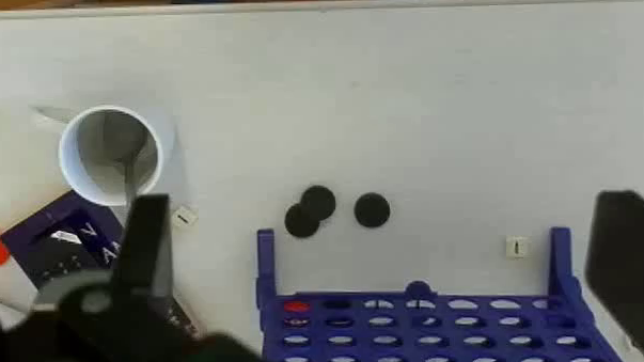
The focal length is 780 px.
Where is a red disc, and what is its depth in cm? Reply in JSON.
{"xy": [296, 308], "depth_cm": 65.0}
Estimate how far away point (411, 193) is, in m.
0.698
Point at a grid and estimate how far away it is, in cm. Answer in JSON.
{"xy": [407, 352], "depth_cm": 57.4}
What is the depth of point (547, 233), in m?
0.697
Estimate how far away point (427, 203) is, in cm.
69.9
